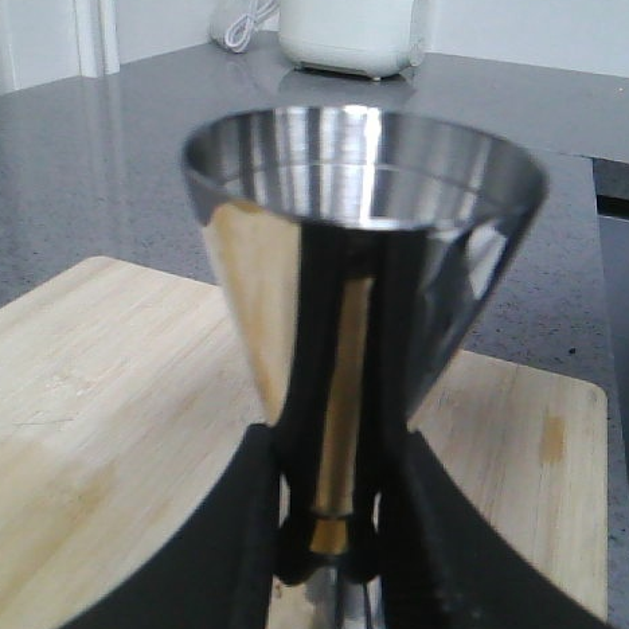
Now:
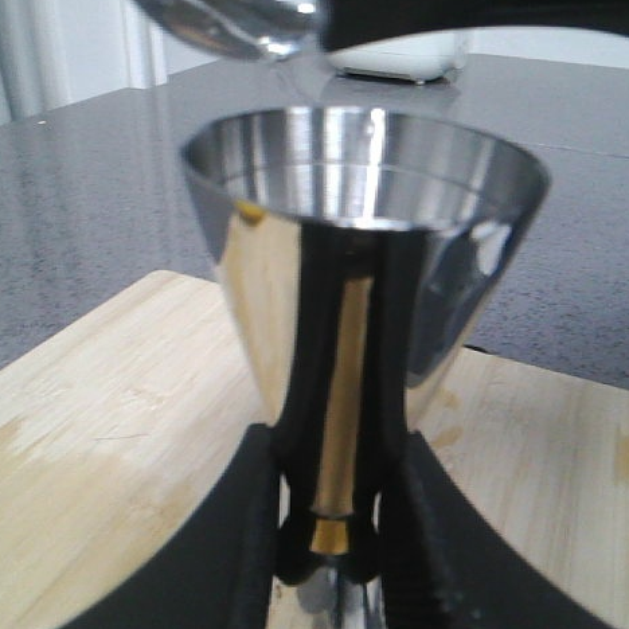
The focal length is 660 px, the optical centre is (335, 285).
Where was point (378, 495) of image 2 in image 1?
on the gripper
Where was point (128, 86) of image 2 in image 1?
[78, 74]
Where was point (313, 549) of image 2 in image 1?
on the gripper
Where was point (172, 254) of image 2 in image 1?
[112, 241]
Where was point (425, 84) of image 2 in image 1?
[381, 80]
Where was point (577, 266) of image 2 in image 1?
[519, 258]
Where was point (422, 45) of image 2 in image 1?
[378, 41]
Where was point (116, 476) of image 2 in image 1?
[35, 461]
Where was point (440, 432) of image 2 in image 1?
hidden
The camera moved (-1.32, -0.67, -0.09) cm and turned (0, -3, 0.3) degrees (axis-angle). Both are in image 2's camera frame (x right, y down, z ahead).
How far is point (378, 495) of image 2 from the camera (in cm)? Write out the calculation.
In image 1: it moves with the camera, so can't triangulate
Estimated depth ≈ 9.1 cm
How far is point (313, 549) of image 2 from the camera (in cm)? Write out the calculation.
In image 1: it moves with the camera, so can't triangulate
Estimated depth ≈ 7.7 cm
